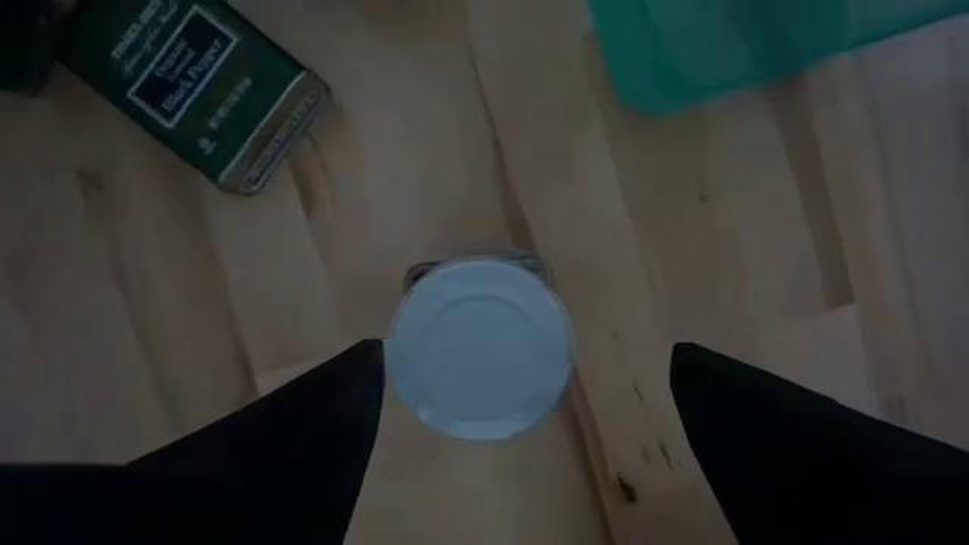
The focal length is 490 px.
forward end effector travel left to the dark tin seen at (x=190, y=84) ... 102 millimeters
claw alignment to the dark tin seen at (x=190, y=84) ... left 124 millimeters, then up 59 millimeters
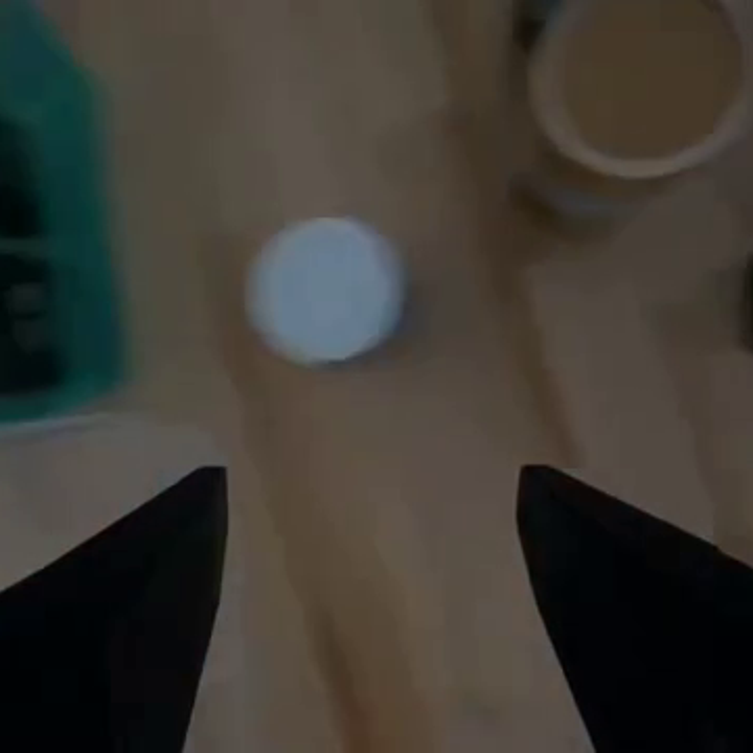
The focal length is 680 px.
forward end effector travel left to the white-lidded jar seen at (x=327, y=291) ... 113 millimeters
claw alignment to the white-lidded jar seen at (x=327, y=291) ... left 7 millimeters, then up 10 millimeters
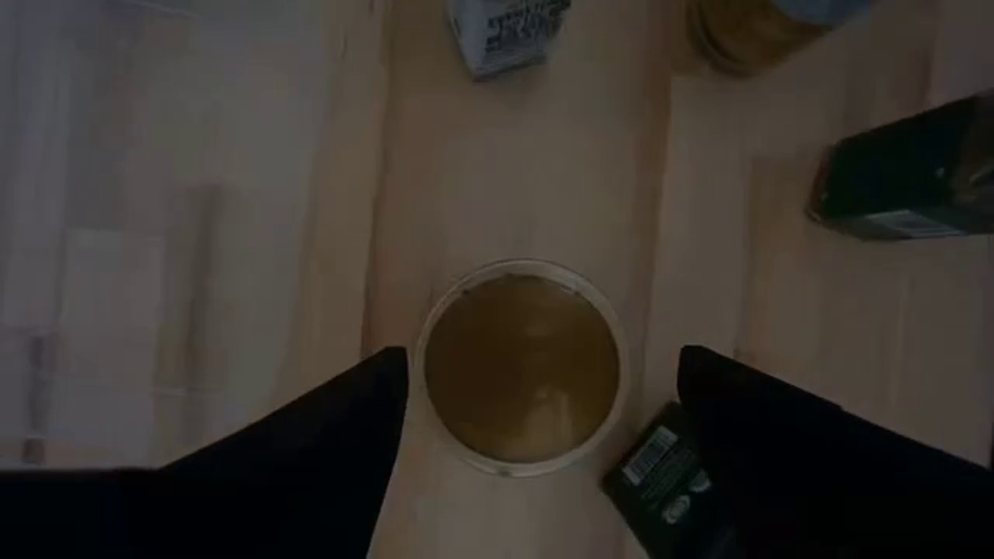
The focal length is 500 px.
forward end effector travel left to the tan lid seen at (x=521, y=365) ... 29 millimeters
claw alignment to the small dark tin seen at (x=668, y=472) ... right 61 millimeters, then down 93 millimeters
